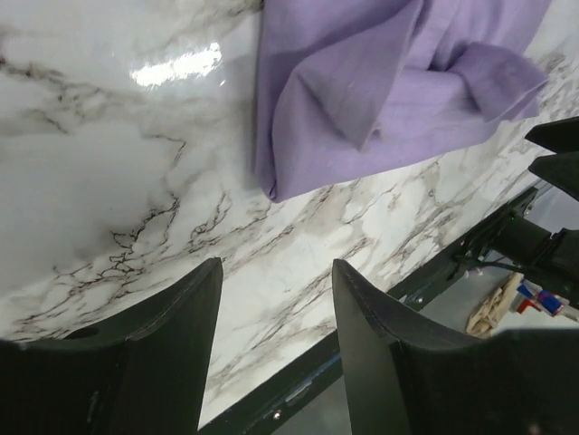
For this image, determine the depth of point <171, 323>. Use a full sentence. Looking through the camera, point <171, 323> is about 8.5 centimeters away.
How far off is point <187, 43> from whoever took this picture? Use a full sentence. Point <187, 43> is at a depth of 12.4 centimeters.
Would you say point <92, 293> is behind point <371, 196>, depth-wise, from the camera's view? no
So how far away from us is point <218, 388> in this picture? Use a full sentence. From the lens, point <218, 388> is about 27.3 centimeters away.
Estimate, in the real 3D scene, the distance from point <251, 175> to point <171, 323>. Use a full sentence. Going straight from point <251, 175> to point <171, 323> covers 10.4 centimeters.
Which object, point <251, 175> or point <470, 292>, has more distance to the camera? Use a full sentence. Of point <251, 175> and point <470, 292>, the more distant from the viewpoint is point <470, 292>.
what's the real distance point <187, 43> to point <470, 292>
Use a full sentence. The distance of point <187, 43> from point <470, 292> is about 73.4 centimeters.
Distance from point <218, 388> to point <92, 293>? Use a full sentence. The direct distance between point <92, 293> and point <218, 388> works out to 15.6 centimeters.
